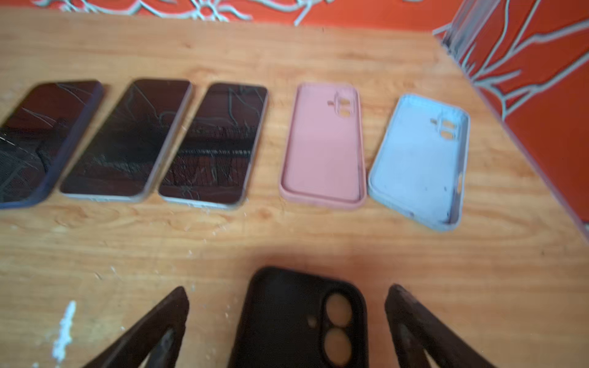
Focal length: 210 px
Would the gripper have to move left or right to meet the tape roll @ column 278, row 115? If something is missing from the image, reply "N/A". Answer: N/A
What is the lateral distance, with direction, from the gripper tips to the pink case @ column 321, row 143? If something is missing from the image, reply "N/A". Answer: 0.036 m right.
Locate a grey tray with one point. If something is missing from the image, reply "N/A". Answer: N/A
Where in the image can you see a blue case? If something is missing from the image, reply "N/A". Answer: column 417, row 162
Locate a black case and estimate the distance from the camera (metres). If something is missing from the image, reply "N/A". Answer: column 287, row 325, 0.127 m
